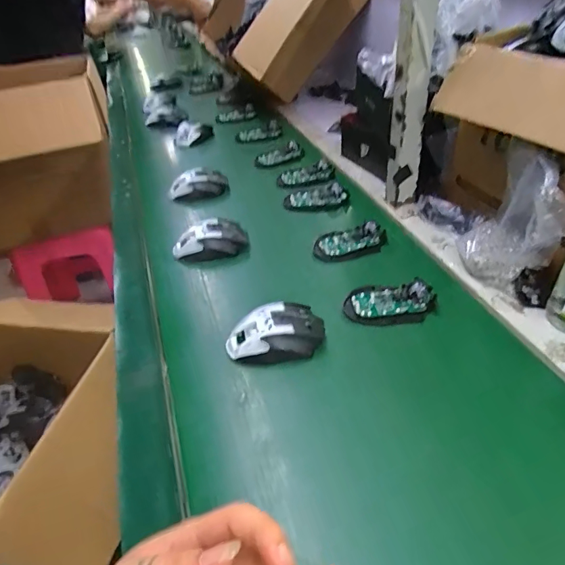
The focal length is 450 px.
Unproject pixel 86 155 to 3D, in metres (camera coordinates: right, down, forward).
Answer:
(-0.504, -0.325, 1.146)

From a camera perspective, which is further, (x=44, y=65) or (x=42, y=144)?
(x=44, y=65)

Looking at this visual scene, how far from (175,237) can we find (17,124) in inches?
27.33

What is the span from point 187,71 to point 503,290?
145.6 centimetres

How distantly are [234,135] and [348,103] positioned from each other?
15.63 inches

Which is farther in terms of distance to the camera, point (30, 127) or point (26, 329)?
point (30, 127)

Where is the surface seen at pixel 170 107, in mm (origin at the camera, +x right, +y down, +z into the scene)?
(-312, -486, 1240)

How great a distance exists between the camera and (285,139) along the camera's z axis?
3.426 ft

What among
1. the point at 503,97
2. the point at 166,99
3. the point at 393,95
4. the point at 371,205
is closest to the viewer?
the point at 503,97

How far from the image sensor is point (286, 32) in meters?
1.09

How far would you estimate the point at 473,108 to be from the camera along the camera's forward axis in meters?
0.56

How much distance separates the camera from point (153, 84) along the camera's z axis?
151.6 centimetres

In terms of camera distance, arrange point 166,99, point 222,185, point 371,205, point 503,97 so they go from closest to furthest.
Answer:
point 503,97
point 371,205
point 222,185
point 166,99

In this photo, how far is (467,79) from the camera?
583 millimetres

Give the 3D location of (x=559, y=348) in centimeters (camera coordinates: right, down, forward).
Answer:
(31.1, 7.5, 49.9)

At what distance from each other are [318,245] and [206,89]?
1066 mm

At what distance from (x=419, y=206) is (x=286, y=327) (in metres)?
0.36

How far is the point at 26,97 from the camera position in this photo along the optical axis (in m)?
1.05

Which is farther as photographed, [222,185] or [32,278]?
[32,278]

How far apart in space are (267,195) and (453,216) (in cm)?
33.9

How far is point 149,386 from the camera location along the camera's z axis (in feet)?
1.59

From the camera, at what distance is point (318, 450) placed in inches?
19.41

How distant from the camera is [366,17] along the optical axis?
4.137 ft
